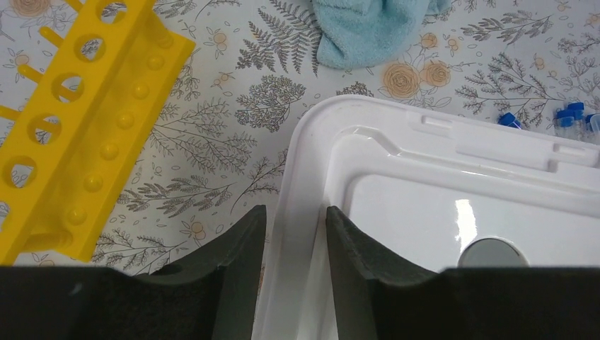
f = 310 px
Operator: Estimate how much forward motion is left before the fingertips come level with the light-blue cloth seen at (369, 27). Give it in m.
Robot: ~0.23 meters.
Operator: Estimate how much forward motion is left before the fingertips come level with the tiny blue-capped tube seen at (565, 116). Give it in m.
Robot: ~0.17 meters.
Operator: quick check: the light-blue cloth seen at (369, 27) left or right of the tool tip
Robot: Right.
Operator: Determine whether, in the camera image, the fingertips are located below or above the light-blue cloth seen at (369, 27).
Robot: Below.
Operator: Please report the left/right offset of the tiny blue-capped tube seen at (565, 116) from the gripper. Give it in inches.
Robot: 11 inches right.
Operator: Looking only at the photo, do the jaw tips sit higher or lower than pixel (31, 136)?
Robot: Lower.
